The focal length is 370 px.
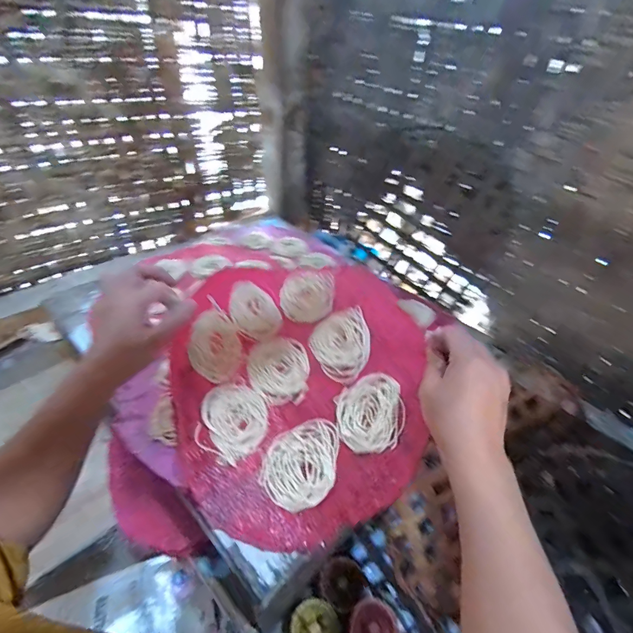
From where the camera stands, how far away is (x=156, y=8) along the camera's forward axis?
737 mm

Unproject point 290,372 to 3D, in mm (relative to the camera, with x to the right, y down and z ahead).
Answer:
(-32, 68, 443)

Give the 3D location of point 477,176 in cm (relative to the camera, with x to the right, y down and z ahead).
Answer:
(32.0, -27.9, 72.8)

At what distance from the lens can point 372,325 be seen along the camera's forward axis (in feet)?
1.402

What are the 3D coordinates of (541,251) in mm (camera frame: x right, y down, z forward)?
(429, -123, 696)

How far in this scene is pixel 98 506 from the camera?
1175mm

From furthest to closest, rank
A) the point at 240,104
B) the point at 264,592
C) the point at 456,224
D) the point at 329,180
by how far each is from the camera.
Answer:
the point at 329,180 → the point at 240,104 → the point at 456,224 → the point at 264,592

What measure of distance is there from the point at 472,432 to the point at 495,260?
59.2cm

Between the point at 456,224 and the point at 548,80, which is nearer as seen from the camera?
the point at 548,80

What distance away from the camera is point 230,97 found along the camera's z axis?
3.009 ft

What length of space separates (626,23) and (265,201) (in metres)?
0.850

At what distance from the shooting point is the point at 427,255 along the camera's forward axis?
2.742 feet

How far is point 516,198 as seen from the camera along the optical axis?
2.255ft

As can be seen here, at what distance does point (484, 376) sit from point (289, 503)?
8.88 inches

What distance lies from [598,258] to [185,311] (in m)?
0.671

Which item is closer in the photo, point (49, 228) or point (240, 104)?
point (49, 228)

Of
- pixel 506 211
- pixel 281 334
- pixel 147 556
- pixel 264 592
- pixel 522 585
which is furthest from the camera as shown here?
pixel 147 556

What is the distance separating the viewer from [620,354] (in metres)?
0.671

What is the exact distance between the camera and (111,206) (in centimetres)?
87.0

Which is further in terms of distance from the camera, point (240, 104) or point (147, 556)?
point (147, 556)

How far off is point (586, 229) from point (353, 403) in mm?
531

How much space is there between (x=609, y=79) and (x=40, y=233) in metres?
1.065

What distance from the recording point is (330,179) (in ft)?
3.441
